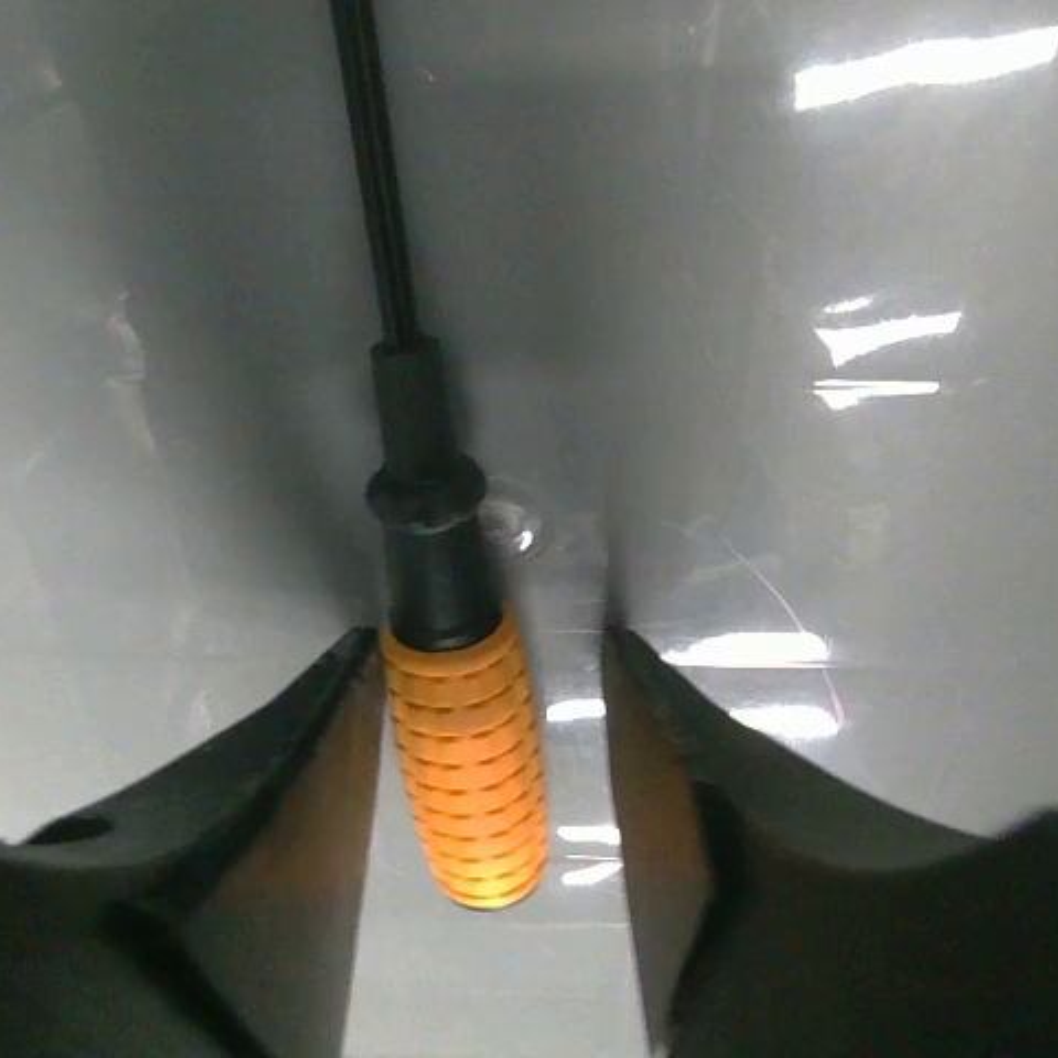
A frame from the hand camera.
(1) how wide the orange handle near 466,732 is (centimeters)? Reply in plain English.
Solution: Around 2.1cm, I'd say.
